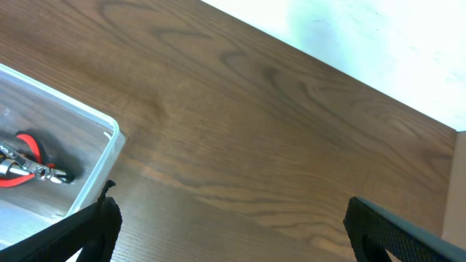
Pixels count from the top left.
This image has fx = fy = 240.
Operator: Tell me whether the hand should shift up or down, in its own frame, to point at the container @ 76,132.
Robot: down
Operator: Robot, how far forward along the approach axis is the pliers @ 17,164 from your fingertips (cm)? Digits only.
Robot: 21.3
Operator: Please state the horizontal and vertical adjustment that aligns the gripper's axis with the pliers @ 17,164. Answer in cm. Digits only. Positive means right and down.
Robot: [-31.1, 11.5]
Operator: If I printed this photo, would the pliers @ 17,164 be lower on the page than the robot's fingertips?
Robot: nope
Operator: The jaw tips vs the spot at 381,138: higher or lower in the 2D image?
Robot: lower
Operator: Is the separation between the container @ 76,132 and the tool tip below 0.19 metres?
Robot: nope
